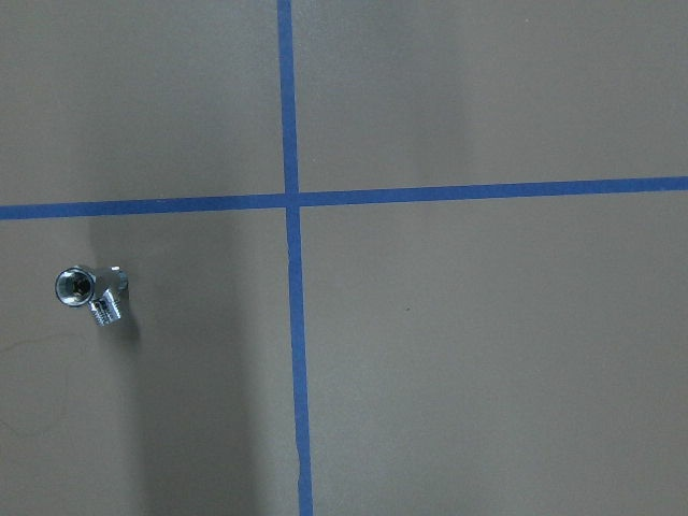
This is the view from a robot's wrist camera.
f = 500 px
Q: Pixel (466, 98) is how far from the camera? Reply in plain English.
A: Measured from the camera, pixel (466, 98) is 36.3 cm away.
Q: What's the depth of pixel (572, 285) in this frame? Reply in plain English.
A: The z-distance from the camera to pixel (572, 285) is 37.1 cm.
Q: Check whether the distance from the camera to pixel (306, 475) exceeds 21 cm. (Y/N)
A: Y.
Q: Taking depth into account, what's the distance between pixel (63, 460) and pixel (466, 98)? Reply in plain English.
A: A straight line from pixel (63, 460) to pixel (466, 98) would be 39.6 cm long.
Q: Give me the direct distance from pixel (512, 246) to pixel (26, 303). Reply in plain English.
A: A string stretched from pixel (512, 246) to pixel (26, 303) would measure 35.7 cm.
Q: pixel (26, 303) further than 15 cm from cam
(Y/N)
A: Y.
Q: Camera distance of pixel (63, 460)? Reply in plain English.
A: Relative to the camera, pixel (63, 460) sits at a depth of 36.2 cm.
